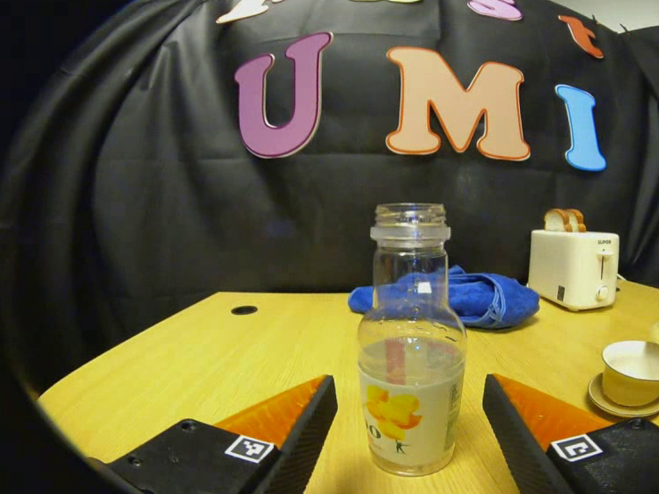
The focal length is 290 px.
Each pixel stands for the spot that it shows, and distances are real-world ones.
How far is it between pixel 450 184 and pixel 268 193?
15.11 inches

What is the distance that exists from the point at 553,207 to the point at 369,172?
1.438ft

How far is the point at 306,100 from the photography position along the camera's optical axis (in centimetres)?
54.1

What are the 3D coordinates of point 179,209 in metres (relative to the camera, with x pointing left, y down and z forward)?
(0.361, -0.101, 0.604)

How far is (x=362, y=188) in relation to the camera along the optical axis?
566mm

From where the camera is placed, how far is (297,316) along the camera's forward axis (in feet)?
1.564

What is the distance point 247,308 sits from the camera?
0.533 metres

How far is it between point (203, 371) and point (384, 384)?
269mm

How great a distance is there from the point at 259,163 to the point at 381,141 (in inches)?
10.26

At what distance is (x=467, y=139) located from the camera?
0.515 m

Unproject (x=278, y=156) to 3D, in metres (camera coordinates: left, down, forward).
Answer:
(0.116, -0.213, 0.572)

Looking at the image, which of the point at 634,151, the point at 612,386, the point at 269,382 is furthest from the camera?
the point at 634,151

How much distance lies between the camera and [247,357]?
1.079 feet

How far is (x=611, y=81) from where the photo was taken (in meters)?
0.373

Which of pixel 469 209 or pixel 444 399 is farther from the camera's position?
pixel 469 209

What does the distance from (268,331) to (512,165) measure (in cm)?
61.4

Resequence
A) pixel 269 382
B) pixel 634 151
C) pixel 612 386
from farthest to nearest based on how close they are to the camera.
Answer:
pixel 634 151 > pixel 269 382 > pixel 612 386

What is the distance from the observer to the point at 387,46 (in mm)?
497

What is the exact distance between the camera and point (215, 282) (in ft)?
2.090

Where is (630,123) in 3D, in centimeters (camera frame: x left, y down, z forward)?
(-76.0, -41.9, 36.3)

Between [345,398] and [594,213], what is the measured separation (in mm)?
725

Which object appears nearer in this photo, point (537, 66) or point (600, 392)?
point (600, 392)

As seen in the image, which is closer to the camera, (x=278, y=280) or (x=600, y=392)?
(x=600, y=392)
